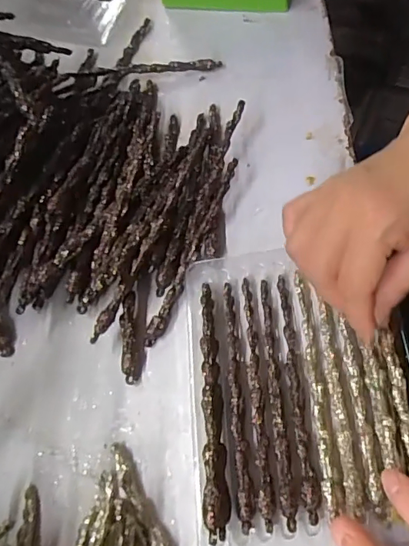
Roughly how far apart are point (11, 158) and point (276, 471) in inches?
10.60

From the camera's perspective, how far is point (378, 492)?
0.885ft

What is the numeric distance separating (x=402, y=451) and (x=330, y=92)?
11.52 inches

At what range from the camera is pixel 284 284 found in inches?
13.17

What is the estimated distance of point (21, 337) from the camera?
36.9cm

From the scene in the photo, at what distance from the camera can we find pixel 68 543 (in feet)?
1.038

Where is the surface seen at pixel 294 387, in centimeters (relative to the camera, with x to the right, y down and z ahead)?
(6.1, 7.2, 30.2)

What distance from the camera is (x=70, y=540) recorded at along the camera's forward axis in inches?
12.49

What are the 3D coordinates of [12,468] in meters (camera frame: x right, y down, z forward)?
(-0.117, 0.122, 0.339)

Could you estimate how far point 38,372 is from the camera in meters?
0.359

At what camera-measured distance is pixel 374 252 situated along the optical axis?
0.239m

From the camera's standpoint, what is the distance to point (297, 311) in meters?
0.324

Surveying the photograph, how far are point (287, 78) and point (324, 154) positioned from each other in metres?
0.093

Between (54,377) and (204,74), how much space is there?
0.285 meters

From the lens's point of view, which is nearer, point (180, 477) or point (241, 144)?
point (180, 477)

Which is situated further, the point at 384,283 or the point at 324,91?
the point at 324,91

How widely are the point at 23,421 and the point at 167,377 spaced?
10.0cm

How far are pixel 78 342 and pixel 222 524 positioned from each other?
0.517 ft

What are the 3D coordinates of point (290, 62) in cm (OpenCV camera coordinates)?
(8.3, -20.0, 41.2)

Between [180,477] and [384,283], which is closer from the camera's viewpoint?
[384,283]

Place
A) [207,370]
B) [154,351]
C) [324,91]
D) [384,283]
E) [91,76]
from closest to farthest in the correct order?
[384,283] < [207,370] < [154,351] < [324,91] < [91,76]

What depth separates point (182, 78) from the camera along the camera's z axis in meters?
0.428

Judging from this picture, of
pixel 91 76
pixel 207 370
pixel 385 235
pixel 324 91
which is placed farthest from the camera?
pixel 91 76
